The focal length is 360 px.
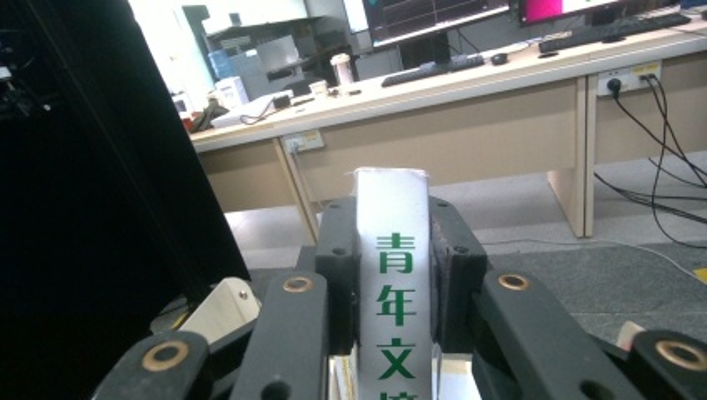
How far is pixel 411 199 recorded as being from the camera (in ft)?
0.301

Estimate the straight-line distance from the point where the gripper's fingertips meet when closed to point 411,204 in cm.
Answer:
2.2

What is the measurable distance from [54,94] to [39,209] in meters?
0.369

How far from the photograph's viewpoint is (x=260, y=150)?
162.4cm

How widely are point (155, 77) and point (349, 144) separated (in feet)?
2.433

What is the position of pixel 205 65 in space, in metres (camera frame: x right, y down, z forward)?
(-1.858, -1.703, 4.551)

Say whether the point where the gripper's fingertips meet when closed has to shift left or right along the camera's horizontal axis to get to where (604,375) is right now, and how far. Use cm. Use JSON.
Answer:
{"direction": "right", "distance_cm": 2.6}

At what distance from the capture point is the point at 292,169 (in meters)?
1.635

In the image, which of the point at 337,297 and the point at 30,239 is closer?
the point at 337,297

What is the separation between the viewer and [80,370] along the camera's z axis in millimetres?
1213

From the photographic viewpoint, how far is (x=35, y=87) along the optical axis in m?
1.100

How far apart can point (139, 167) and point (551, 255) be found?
5.376 feet

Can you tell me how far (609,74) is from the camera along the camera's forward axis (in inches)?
46.96

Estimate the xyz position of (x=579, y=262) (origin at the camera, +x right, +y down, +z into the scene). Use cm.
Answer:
(87.7, 24.0, 139.7)

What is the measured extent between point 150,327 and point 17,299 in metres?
0.528

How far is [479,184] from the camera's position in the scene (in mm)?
2156

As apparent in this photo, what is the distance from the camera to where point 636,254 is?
1361 millimetres

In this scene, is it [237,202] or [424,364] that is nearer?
[424,364]

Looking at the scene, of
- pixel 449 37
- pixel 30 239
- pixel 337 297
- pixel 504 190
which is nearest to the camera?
pixel 337 297

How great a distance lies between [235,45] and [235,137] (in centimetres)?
355.3

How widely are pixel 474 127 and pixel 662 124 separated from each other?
61.3 centimetres

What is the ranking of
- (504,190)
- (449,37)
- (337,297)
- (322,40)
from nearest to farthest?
1. (337,297)
2. (449,37)
3. (504,190)
4. (322,40)

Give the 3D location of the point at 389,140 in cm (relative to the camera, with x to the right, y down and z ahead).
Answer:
(14.7, -24.5, 148.3)

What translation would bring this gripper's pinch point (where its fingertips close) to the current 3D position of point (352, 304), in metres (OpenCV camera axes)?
(-0.009, 0.017, -0.030)

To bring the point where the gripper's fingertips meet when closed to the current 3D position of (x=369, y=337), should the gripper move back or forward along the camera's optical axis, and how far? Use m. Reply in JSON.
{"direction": "back", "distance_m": 0.025}

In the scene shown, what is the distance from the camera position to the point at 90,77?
1191mm

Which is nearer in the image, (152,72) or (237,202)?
(152,72)
